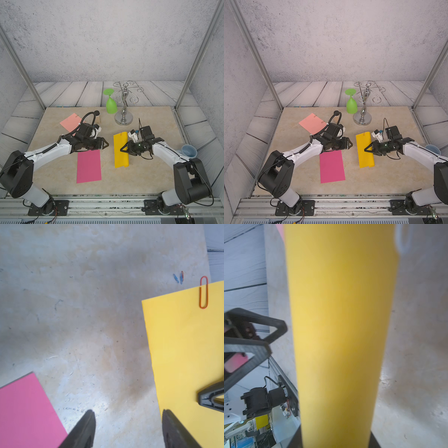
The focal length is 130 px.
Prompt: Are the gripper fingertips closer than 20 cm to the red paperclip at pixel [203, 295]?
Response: Yep.

